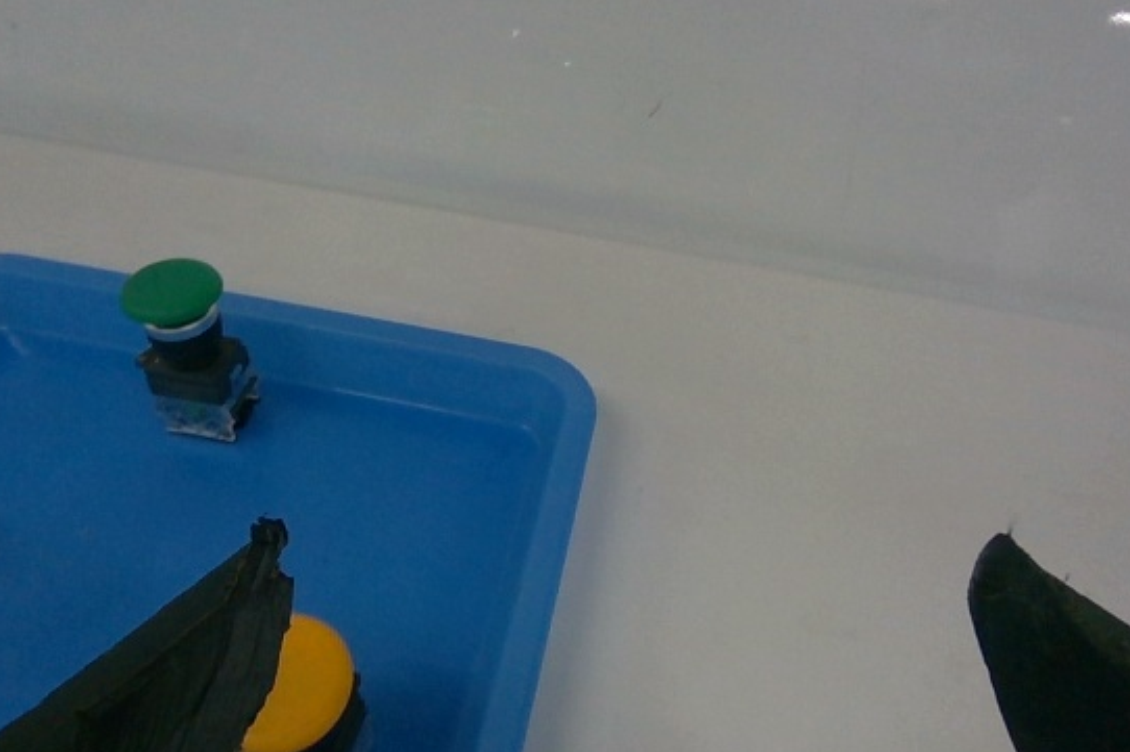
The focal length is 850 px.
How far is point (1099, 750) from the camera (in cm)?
8.1
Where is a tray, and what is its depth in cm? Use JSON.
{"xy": [42, 517], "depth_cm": 33.0}
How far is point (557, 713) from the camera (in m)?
0.289
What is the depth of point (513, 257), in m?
0.480
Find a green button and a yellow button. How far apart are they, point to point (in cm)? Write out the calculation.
Green button: at (167, 294), depth ≈ 31.6 cm
Yellow button: at (315, 673), depth ≈ 21.6 cm
Difference across the image ≈ 13.7 cm
Depth difference = 31.6 − 21.6 = 10.0 cm
Total distance = √(difference across the image² + depth difference²) = √(13.7² + 10.0²) = 17.0 cm
